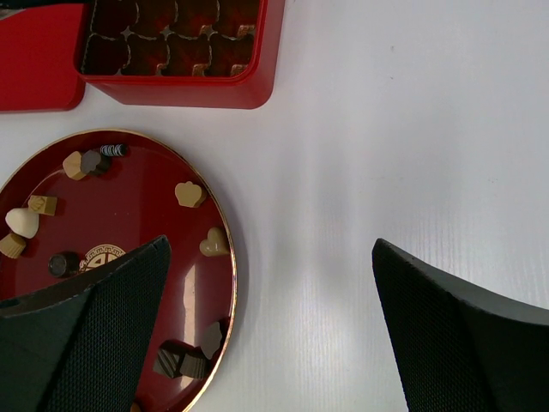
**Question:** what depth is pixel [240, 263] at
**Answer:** 315 millimeters

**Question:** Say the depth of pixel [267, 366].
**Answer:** 299 millimeters

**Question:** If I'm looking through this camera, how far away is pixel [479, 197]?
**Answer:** 275 millimeters

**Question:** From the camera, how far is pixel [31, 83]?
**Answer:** 395 millimeters

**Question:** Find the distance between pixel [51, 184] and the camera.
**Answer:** 372 millimeters

